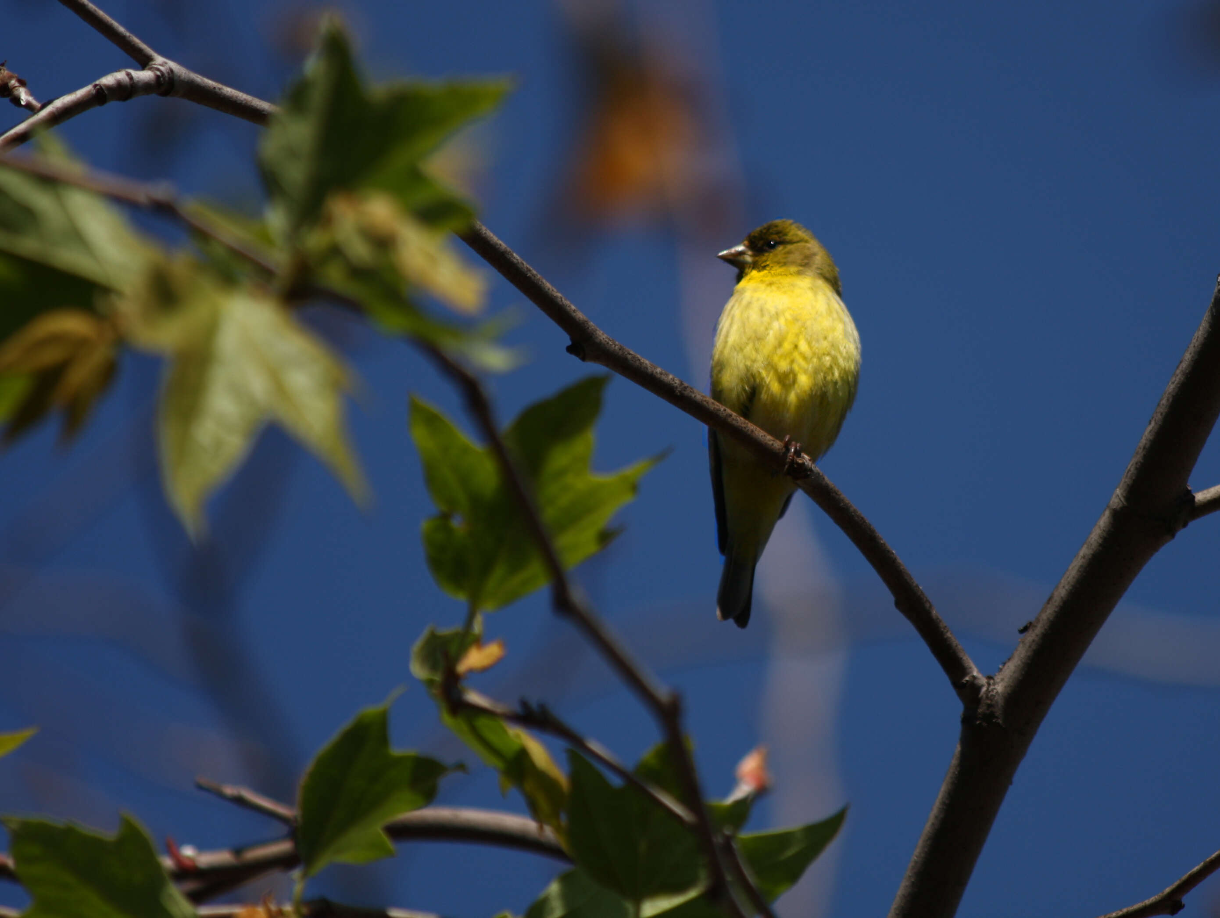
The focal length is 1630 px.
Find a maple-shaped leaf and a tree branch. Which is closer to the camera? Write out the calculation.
Maple-shaped leaf: pixel (232, 380), depth ≈ 31.4 cm
Tree branch: pixel (750, 439), depth ≈ 49.4 cm
Compare the depths: 31.4 < 49.4
Closer: maple-shaped leaf
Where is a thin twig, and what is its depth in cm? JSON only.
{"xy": [397, 829], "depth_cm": 44.2}
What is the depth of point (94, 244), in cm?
32.3
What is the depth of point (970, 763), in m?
0.45
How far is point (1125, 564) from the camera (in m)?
0.46
